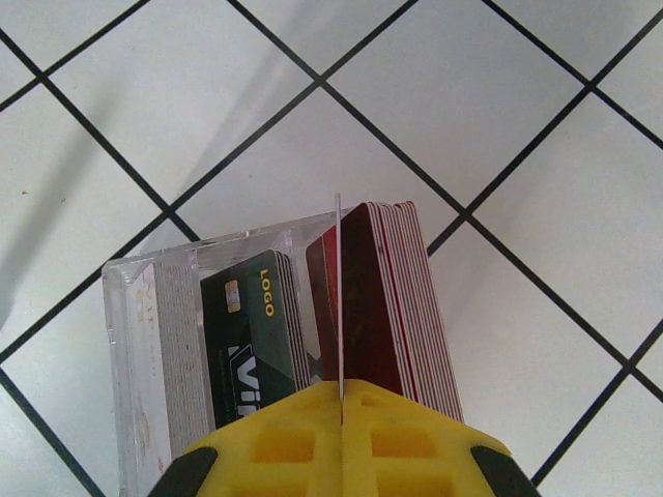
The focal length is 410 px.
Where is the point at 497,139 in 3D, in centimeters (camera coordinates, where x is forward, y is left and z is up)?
(20.5, -8.4, 5.7)

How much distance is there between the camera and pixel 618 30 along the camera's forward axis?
0.219 m

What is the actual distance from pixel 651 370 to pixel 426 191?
0.130m

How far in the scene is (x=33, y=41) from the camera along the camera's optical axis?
21.0 centimetres

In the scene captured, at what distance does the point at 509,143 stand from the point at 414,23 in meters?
0.082

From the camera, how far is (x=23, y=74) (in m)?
0.206

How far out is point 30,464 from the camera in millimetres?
170

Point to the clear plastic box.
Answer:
(136,343)

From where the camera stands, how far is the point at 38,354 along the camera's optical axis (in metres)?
0.179

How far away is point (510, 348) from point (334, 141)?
12.8 cm

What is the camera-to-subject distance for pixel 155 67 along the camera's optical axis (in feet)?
0.685

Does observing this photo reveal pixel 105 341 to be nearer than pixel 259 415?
No

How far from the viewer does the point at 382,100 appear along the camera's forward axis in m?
0.208

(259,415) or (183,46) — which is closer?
(259,415)

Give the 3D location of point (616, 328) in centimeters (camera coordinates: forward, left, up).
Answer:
(18.7, -13.2, -3.5)

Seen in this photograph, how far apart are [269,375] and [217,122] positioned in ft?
0.437

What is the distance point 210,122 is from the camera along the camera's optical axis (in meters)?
0.203

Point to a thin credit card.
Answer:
(339, 300)
